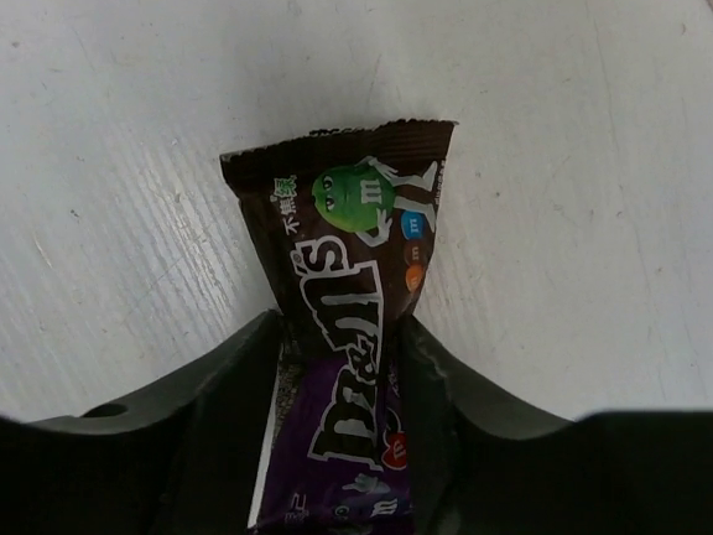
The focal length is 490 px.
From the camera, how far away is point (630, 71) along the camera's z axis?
0.14 meters

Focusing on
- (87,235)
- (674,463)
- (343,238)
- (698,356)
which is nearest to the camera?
(674,463)

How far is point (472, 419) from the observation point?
0.07m

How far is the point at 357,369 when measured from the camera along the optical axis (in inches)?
5.29

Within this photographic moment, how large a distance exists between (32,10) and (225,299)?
0.305 feet

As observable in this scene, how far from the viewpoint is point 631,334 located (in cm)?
16.4

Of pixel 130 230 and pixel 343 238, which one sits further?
pixel 130 230

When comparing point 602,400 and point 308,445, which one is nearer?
point 308,445

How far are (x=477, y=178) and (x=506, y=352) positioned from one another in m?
0.06

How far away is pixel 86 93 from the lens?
13.3 cm

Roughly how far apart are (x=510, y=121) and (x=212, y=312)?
0.353 feet

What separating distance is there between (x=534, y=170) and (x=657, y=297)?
63 mm

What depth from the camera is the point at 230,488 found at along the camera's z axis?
0.09 metres

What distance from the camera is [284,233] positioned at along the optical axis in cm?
12.2

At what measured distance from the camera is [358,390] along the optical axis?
0.442 ft

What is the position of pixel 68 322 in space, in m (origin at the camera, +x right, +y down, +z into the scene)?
(-0.090, 0.017, 0.149)

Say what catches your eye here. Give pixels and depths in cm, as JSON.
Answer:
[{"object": "dark brown candy packet", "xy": [347, 214], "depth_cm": 12.3}]

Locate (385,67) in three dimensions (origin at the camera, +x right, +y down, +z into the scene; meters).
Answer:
(0.008, -0.057, 0.137)
